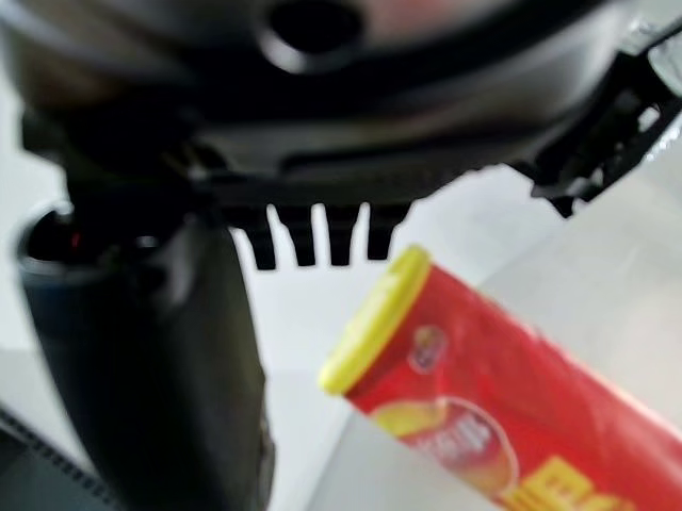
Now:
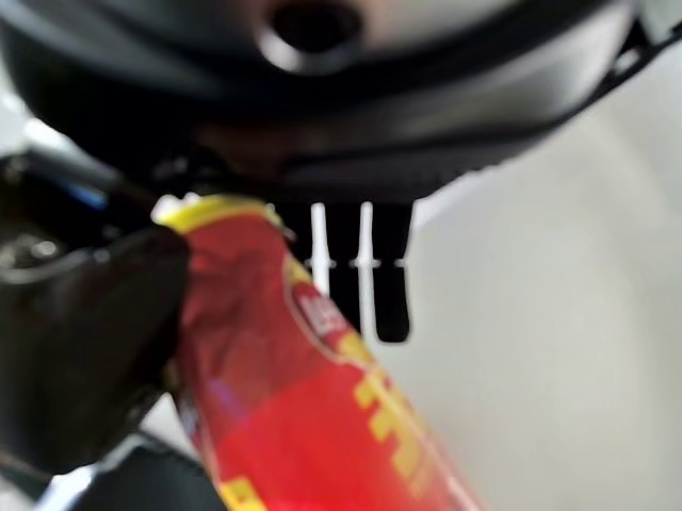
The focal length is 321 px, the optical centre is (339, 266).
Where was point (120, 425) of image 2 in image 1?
on the gripper
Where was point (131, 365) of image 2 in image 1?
on the gripper
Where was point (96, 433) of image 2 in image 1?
on the gripper
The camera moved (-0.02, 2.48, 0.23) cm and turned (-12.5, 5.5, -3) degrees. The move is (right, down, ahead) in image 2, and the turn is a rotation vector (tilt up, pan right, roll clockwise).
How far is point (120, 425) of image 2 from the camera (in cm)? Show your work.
Match in image 1: it moves with the camera, so can't triangulate
Estimated depth ≈ 7.3 cm
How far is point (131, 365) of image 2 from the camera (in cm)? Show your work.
Match in image 1: it moves with the camera, so can't triangulate
Estimated depth ≈ 6.8 cm
